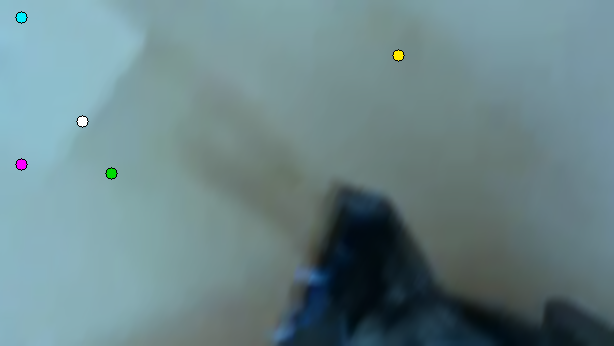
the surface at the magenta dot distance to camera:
16.8 cm
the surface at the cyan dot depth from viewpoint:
16.0 cm
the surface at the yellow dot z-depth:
14.9 cm
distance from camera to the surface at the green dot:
16.5 cm
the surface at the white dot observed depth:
16.3 cm
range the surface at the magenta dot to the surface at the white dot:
2.1 cm
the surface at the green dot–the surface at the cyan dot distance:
4.2 cm
